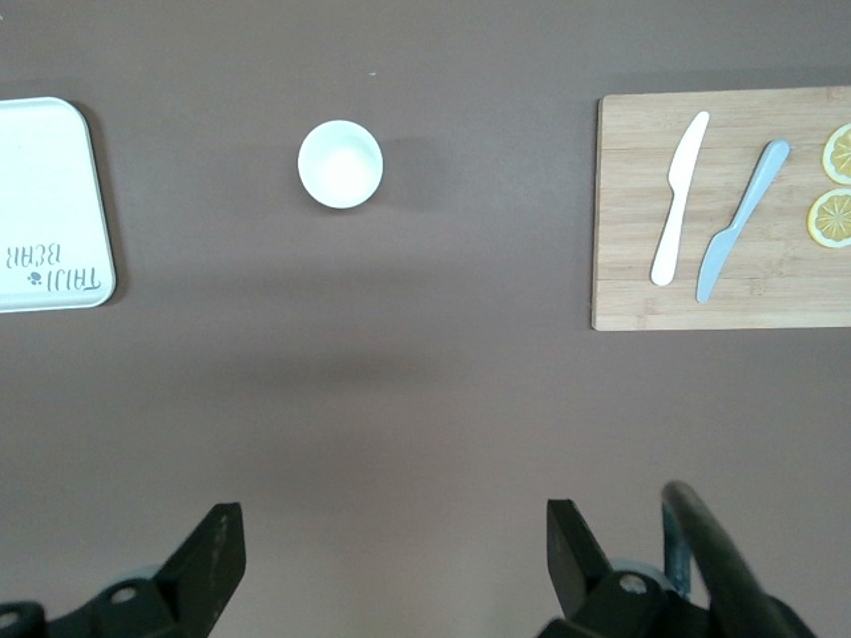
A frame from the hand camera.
Query: Please state the horizontal and vertical adjustment that aligns the gripper's axis with the cup. Measure in m.
Result: left: 0.074 m and up: 0.177 m
Query: What distance separates the cup from the camera (m)?
Result: 0.516 m
